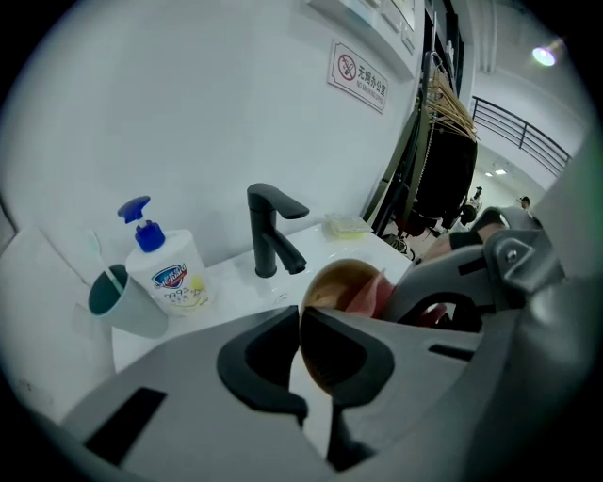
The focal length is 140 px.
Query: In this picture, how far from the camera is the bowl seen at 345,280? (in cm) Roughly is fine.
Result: 14 cm
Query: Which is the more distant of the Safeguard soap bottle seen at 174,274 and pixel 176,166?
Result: Pixel 176,166
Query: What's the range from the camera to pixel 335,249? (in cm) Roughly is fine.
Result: 38 cm
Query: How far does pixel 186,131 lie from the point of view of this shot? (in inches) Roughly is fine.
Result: 6 in
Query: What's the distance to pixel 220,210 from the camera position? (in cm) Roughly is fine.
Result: 25 cm
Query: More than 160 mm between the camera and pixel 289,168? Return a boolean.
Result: True
